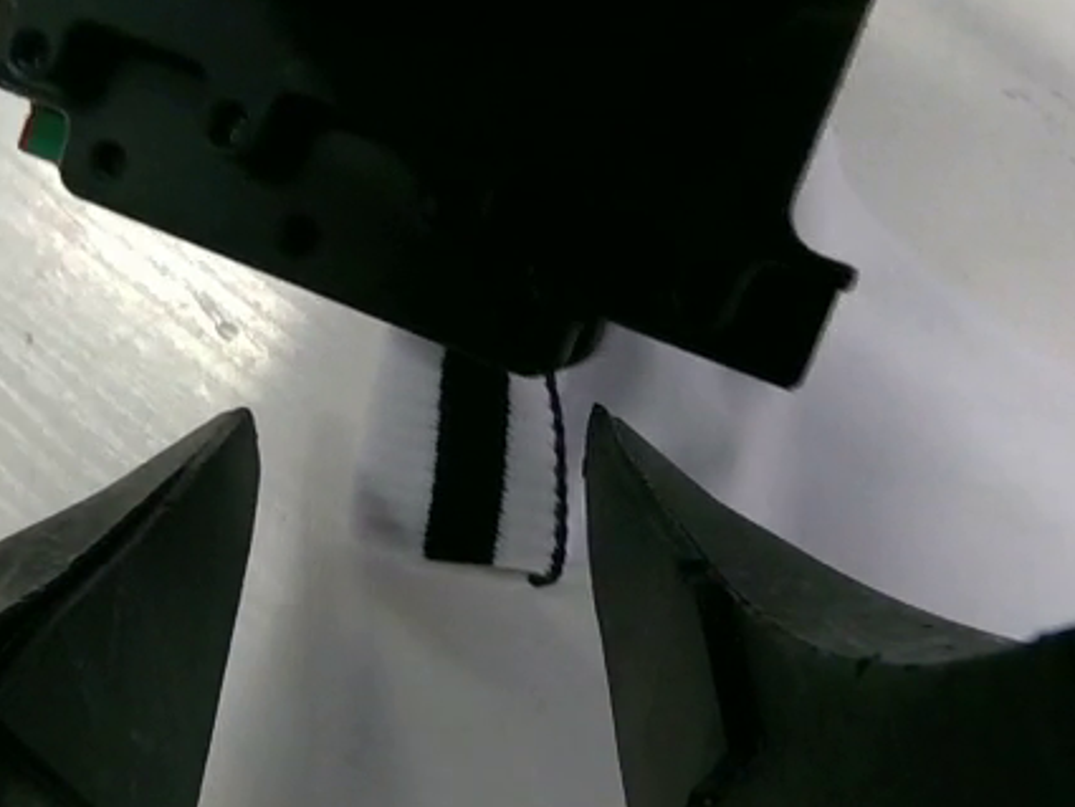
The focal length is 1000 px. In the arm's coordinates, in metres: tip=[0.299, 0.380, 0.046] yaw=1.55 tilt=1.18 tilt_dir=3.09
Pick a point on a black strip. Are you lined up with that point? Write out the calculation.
Black strip: at (474, 390)
Going straight down, the gripper lands at: (417, 439)
Error right in the picture: about 0.011 m
Error up in the picture: about 0.014 m
Picture right, in the arm's axes = (cos(yaw), sin(yaw)) = (cos(1.55), sin(1.55)) = (0.021, 1.000)
Picture up, in the arm's axes = (-sin(yaw), cos(yaw)) = (-1.000, 0.021)
Move = error right * picture right + error up * picture up = 0.011 * (0.021, 1.000) + 0.014 * (-1.000, 0.021) = (-0.014, 0.011) m
New position = tip + move = (0.299, 0.380) + (-0.014, 0.011) = (0.285, 0.391) m
Length of the move = sqrt((-0.014)^2 + 0.011^2) = 0.018 m
Lined up (within 0.02 m)? 0.018 < 0.02, so yes
